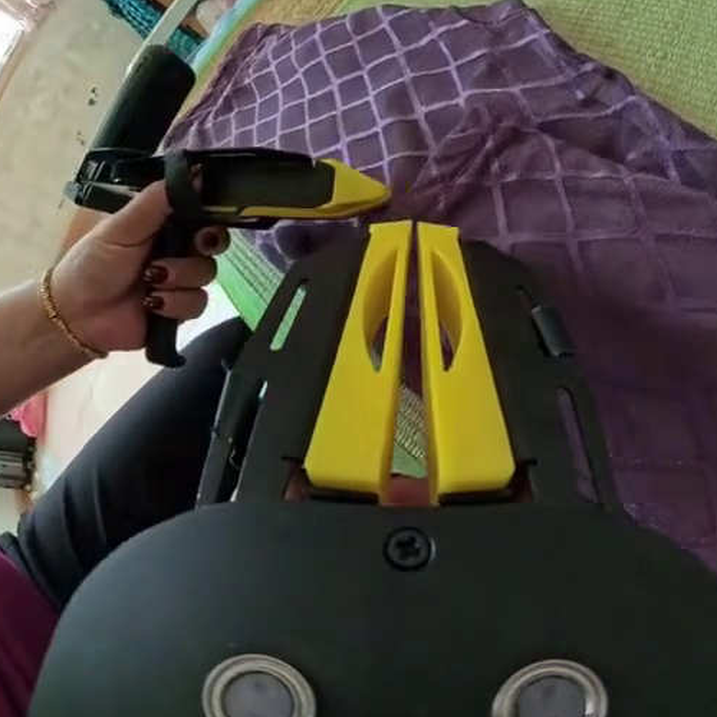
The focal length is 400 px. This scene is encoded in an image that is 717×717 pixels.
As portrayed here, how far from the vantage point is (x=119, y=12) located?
1.834m

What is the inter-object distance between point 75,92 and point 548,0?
3467mm

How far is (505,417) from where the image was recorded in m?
0.072

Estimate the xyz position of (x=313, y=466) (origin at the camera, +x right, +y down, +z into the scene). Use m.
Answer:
(-0.008, 0.019, 0.070)

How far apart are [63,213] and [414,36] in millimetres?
3681

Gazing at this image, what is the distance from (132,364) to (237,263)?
198.1 centimetres

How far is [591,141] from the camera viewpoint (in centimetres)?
21.5

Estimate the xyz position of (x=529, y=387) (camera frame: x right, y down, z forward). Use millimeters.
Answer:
(32, 7, 74)

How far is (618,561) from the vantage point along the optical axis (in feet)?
0.158

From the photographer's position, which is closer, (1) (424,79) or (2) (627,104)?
(2) (627,104)

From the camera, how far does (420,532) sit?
0.056 meters

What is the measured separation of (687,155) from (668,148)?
0.54 inches

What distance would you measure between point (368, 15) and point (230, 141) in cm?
24.5

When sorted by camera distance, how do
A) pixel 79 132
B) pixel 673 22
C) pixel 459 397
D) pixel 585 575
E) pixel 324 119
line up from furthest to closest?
1. pixel 79 132
2. pixel 324 119
3. pixel 673 22
4. pixel 459 397
5. pixel 585 575

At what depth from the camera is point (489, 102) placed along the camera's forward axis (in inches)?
9.94

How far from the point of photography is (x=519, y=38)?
24.2cm

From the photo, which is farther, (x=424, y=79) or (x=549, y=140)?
(x=424, y=79)

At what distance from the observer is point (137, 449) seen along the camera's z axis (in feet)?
1.328

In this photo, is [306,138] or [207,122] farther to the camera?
[207,122]

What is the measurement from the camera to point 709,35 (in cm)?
17.0

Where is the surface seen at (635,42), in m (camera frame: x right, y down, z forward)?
(0.232, -0.250, 0.211)

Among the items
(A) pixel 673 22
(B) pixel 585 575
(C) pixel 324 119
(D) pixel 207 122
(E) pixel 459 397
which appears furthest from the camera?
(D) pixel 207 122

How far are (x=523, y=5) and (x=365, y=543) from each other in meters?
0.408
